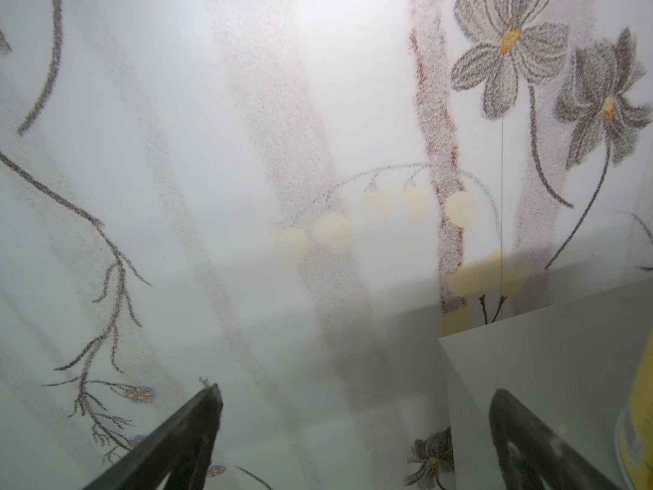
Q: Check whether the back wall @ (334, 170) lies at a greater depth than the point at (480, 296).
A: Nope.
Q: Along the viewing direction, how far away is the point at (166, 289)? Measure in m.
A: 0.247 m.
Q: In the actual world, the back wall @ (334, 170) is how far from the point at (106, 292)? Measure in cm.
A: 20.9 cm.
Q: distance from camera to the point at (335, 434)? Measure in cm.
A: 32.6 cm.
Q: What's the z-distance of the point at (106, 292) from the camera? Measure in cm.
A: 24.4 cm.
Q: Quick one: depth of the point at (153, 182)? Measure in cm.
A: 21.5 cm.
